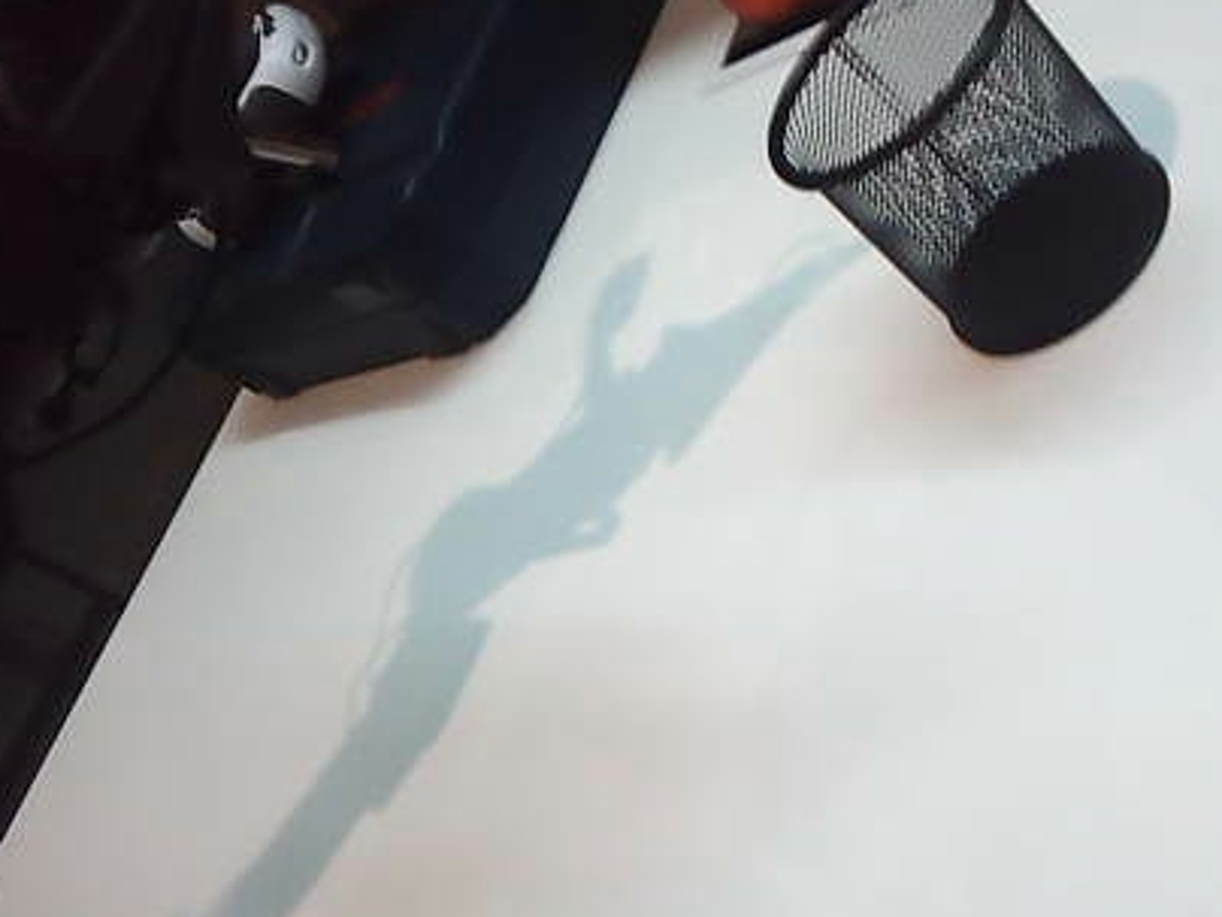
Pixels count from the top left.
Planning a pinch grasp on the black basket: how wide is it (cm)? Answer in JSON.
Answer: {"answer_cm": 7.9}
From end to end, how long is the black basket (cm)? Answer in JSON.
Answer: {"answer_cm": 12.8}
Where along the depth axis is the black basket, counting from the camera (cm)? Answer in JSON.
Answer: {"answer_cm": 38.9}
